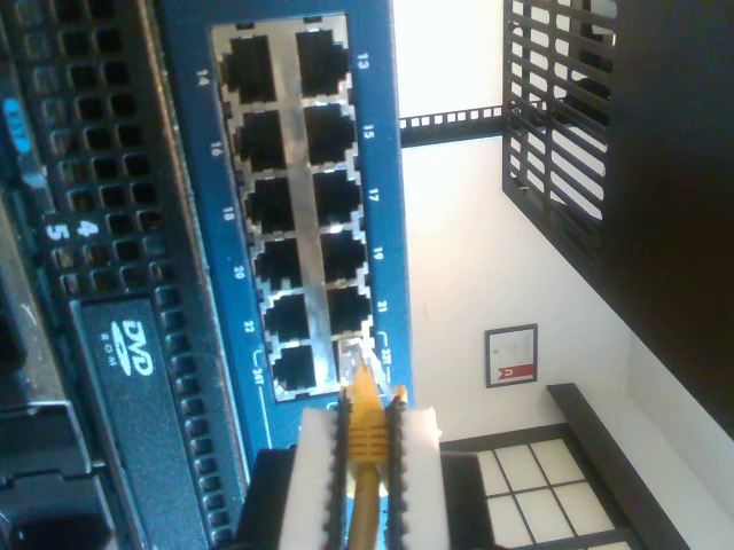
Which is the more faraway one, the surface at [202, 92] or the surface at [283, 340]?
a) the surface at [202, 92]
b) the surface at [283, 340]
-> b
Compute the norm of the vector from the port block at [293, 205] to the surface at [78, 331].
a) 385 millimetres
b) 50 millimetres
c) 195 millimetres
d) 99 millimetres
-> b
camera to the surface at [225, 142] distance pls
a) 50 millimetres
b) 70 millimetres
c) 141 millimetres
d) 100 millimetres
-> c
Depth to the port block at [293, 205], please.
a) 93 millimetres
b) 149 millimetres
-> b
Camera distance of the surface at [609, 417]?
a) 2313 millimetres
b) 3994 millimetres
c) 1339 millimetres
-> b
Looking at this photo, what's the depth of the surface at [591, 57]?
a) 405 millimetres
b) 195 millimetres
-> a
